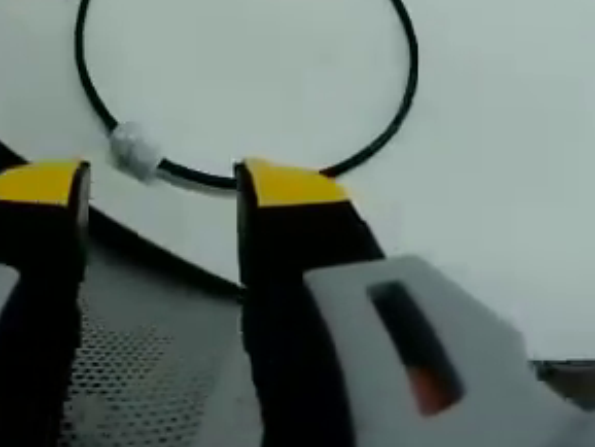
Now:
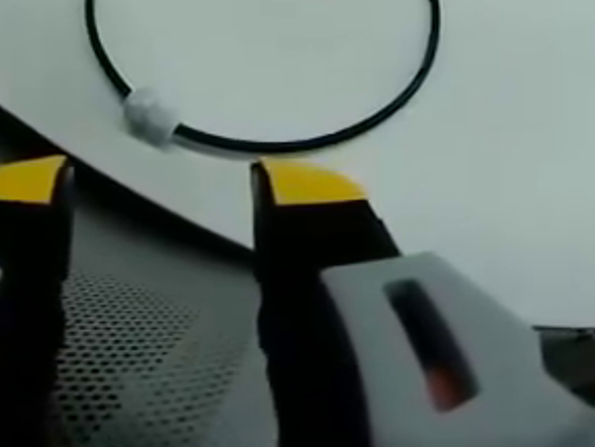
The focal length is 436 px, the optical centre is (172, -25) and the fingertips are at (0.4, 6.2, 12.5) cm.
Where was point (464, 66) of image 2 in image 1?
[442, 111]
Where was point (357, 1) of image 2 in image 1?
[338, 44]
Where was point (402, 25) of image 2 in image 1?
[381, 69]
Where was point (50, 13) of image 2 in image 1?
[39, 40]
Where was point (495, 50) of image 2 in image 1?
[473, 94]
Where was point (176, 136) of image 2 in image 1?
[160, 171]
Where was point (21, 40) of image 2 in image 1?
[9, 66]
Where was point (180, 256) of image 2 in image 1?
[158, 285]
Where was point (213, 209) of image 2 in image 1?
[193, 242]
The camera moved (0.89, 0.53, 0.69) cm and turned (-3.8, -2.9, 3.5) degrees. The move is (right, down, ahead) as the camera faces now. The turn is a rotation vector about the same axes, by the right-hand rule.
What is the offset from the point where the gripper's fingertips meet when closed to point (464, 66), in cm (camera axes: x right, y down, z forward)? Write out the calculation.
Match in image 1: (442, 111)
Lens distortion: too large to triangulate
Depth by eye ~ 22.2 cm
Right of the camera ~ 18.1 cm
Down from the camera ~ 5.7 cm
From the fingertips = (right, down, depth) - fingertips = (18.1, 5.7, 22.2) - (0.4, 6.2, 12.5) = (17.7, -0.5, 9.7) cm
Between the fingers? no
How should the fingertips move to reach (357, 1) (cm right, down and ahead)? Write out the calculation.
Match in image 1: (338, 44)
Lens distortion: too large to triangulate
Depth by eye ~ 27.1 cm
Right of the camera ~ 12.3 cm
Down from the camera ~ 1.7 cm
From the fingertips = (right, down, depth) - fingertips = (12.3, 1.7, 27.1) - (0.4, 6.2, 12.5) = (11.9, -4.5, 14.6) cm
Between the fingers? no
